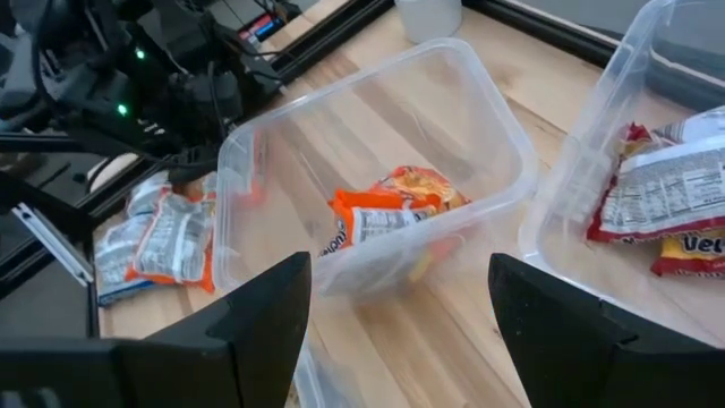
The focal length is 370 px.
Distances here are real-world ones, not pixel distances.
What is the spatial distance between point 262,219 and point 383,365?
0.26m

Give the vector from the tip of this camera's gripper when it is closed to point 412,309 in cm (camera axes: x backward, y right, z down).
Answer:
(-26.1, 3.4, 8.4)

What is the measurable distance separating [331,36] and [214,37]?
0.22 m

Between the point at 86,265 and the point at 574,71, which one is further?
the point at 86,265

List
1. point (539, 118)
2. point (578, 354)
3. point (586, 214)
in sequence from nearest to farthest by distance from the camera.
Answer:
point (578, 354), point (586, 214), point (539, 118)

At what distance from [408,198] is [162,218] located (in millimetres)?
363

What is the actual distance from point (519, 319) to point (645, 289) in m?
0.30

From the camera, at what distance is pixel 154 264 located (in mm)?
483

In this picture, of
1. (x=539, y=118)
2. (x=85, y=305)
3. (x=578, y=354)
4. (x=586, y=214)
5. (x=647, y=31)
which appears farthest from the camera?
(x=85, y=305)

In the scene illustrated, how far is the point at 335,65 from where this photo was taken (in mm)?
632

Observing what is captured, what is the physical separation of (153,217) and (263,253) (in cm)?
19.0

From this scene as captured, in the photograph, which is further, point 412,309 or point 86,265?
point 86,265

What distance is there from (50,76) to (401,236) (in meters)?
0.38

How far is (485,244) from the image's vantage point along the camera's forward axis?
0.35 meters

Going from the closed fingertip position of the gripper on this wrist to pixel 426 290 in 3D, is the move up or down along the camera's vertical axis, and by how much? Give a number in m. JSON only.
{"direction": "down", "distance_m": 0.066}

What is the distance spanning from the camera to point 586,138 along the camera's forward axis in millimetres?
241

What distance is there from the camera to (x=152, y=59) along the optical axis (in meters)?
0.40

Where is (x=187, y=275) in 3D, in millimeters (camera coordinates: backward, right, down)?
(-467, -231, 86)

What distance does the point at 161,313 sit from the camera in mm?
491

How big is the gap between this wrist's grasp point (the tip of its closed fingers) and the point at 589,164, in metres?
0.23

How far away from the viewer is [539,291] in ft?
0.26

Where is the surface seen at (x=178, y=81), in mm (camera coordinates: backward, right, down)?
(-435, -227, -152)

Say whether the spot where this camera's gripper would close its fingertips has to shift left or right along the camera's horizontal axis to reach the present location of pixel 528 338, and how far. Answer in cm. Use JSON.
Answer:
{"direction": "right", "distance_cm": 2.6}

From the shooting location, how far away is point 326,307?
40.5 centimetres

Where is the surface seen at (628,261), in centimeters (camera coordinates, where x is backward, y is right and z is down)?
(-32.2, 22.9, 4.7)

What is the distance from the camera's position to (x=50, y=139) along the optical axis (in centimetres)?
52.8

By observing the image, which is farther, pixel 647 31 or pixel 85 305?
pixel 85 305
